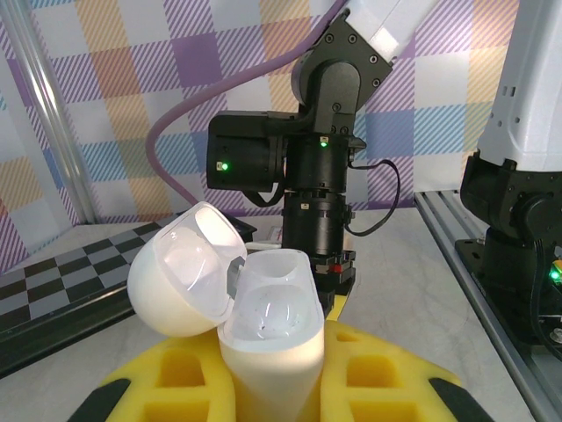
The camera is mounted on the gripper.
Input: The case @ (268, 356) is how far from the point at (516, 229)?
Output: approximately 35 centimetres
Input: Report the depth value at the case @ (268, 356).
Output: approximately 6 centimetres
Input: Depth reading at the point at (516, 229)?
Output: approximately 32 centimetres
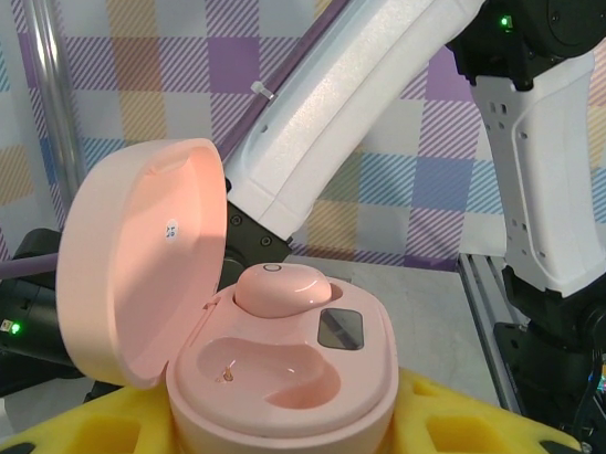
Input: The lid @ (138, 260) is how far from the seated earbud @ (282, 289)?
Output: approximately 3 centimetres
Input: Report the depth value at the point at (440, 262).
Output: approximately 77 centimetres
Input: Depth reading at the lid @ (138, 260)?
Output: approximately 7 centimetres
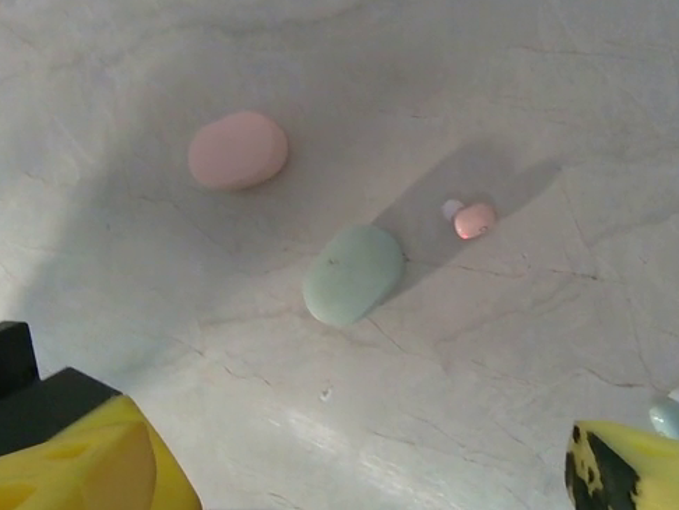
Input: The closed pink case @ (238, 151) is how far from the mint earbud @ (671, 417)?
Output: approximately 26 centimetres
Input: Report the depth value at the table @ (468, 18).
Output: approximately 30 centimetres
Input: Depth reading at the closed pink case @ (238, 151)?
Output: approximately 32 centimetres
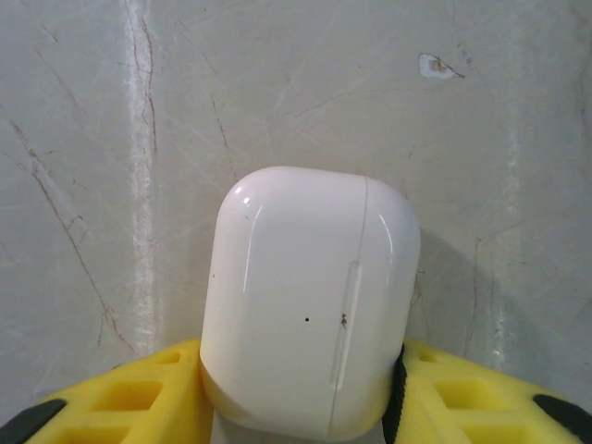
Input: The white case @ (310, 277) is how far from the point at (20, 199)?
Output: approximately 8 centimetres
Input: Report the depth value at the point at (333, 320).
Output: approximately 7 centimetres
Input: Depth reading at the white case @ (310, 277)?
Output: approximately 7 centimetres
